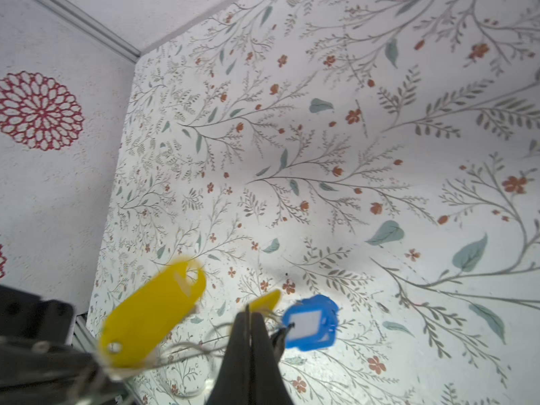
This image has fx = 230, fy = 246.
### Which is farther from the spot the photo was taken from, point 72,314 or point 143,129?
point 143,129

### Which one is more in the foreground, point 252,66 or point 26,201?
point 252,66

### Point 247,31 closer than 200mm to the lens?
no

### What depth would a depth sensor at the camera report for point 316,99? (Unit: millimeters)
292

